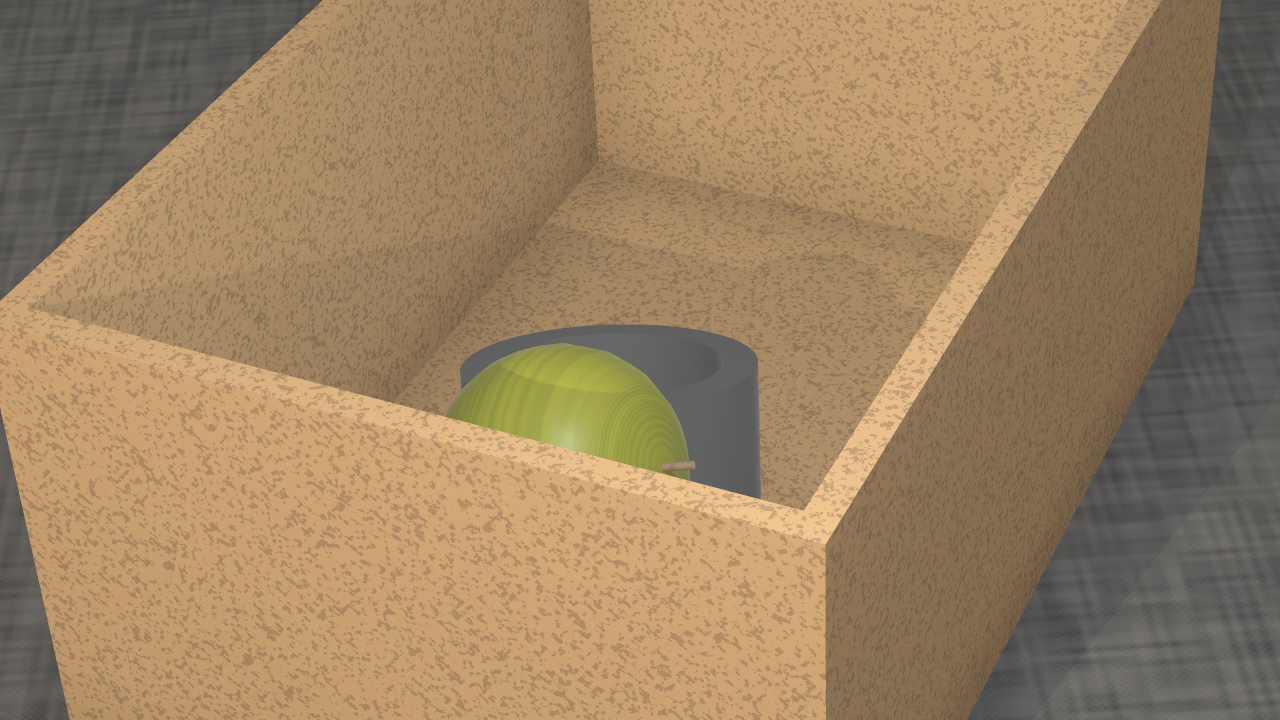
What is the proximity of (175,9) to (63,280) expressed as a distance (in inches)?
19.20

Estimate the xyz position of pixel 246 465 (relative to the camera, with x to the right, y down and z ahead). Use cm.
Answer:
(-11.1, 3.0, 79.4)

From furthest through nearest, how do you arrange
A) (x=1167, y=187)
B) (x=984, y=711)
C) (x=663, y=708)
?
(x=1167, y=187) → (x=984, y=711) → (x=663, y=708)

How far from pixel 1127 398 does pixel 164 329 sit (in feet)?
1.162

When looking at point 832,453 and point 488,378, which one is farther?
point 832,453

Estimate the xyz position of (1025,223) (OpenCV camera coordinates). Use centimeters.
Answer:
(11.3, -4.0, 82.7)

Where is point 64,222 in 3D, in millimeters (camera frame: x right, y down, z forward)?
(-235, -56, 1153)

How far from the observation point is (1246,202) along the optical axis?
1.130m

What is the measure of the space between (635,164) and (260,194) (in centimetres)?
27.3

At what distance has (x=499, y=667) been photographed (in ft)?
2.613

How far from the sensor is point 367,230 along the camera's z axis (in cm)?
99.3

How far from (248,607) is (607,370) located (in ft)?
0.415

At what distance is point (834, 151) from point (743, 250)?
0.053 meters

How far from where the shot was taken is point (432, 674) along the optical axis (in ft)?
2.661

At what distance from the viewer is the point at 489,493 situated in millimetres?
757

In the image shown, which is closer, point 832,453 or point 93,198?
point 832,453

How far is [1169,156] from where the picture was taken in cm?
99.2

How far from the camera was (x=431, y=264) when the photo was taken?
3.431 ft

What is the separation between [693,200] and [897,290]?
102mm

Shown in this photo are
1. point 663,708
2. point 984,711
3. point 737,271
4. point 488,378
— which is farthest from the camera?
point 737,271

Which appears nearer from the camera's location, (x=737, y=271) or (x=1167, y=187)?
(x=1167, y=187)

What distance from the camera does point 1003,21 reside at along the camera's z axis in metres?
1.046

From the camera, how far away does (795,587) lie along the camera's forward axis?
2.387 feet
